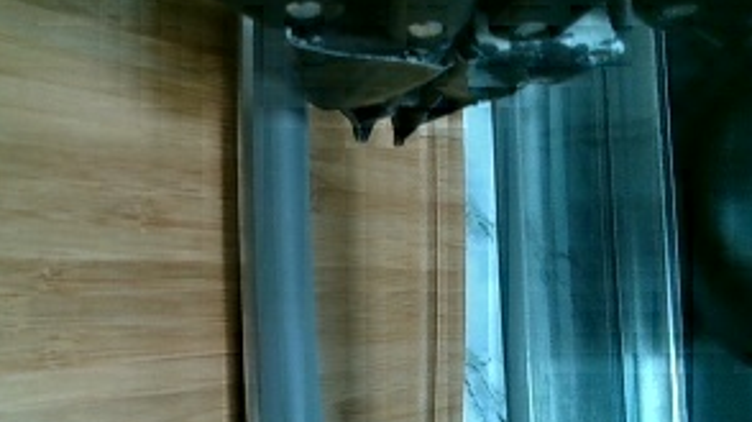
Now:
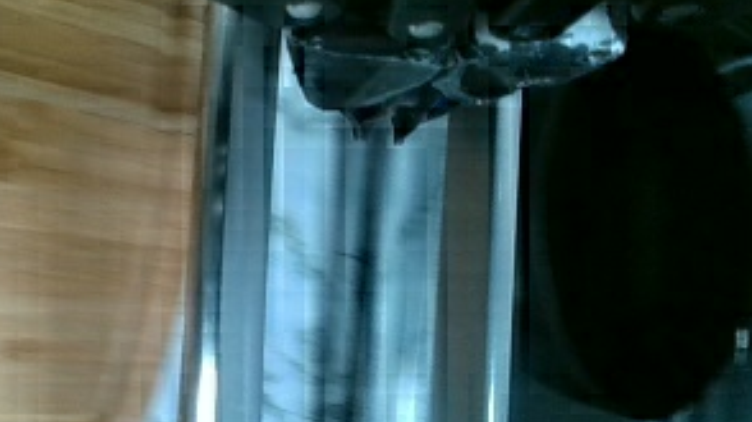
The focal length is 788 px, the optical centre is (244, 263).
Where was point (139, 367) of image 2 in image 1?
[442, 412]
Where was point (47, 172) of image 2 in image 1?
[355, 199]
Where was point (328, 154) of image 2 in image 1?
[534, 148]
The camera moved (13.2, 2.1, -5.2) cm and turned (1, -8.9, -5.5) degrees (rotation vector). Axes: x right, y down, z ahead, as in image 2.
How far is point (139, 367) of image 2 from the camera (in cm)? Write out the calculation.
In image 1: (442, 412)
Lens distortion: small
Corrected for the turn = (442, 412) rotated by (-1, 8.9, 5.5) degrees = (562, 460)
Disparity in x = 562 - 139 = 423 px
Pixels from centre = 562 - 244 = 318 px
Depth = (focal length × move right - pixels from centre × move ahead) / disparity = (788 × 13.2 - 318 × (-5.2)) / 423 = (10401.6 - (-1653.6)) / 423 = 12055.2 / 423 = 28.5 cm
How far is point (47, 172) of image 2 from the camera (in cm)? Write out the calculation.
In image 1: (355, 199)
Lens distortion: small
Corrected for the turn = (355, 199) rotated by (-1, 8.9, 5.5) degrees = (489, 228)
Disparity in x = 489 - 47 = 442 px
Pixels from centre = 489 - 244 = 245 px
Depth = (focal length × move right - pixels from centre × move ahead) / disparity = (788 × 13.2 - 245 × (-5.2)) / 442 = (10401.6 - (-1274)) / 442 = 11675.6 / 442 = 26.4 cm
